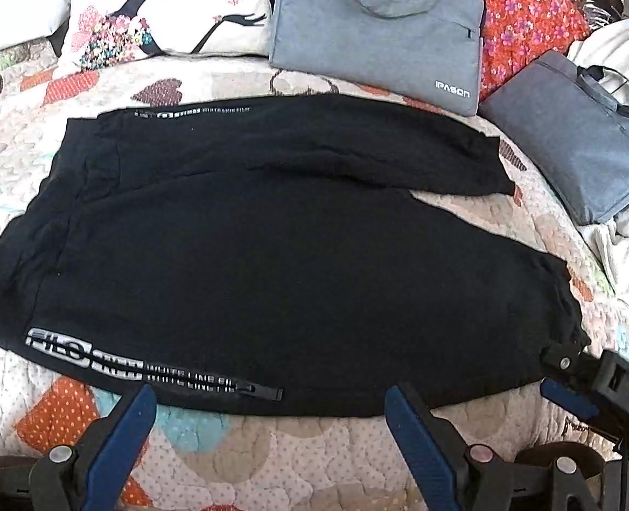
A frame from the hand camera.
Prompt: Is it point (409, 224) or point (170, 418) that's farther from the camera?
Response: My answer is point (409, 224).

Prompt: distance camera point (527, 419)
No need to be exact.
Response: I'd estimate 20 cm.

Prompt: How far does the camera sit from point (131, 415)? No need to be exact.
Response: About 8 cm.

Prompt: Is point (233, 180) set back farther from the camera than point (445, 135)?
Response: no

